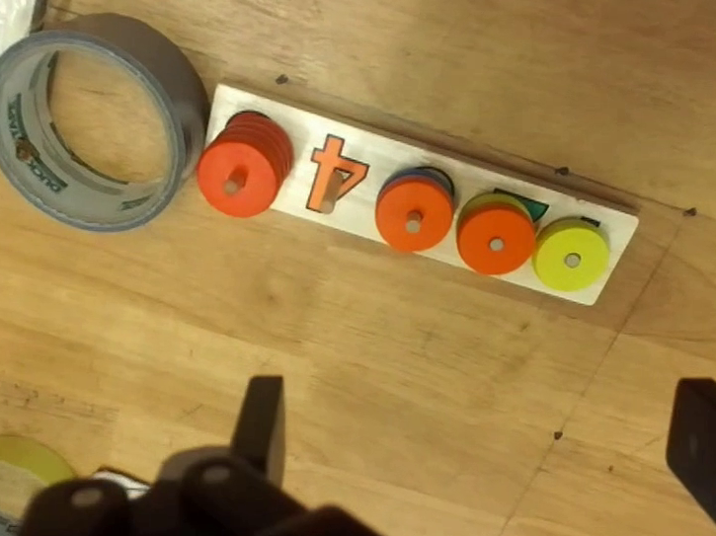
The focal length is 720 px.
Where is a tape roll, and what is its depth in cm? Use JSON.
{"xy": [97, 202], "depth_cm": 35.2}
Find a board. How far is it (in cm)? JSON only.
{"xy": [377, 153], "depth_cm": 34.7}
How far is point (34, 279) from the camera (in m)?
0.414
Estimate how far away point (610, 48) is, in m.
0.325
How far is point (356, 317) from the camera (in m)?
0.408
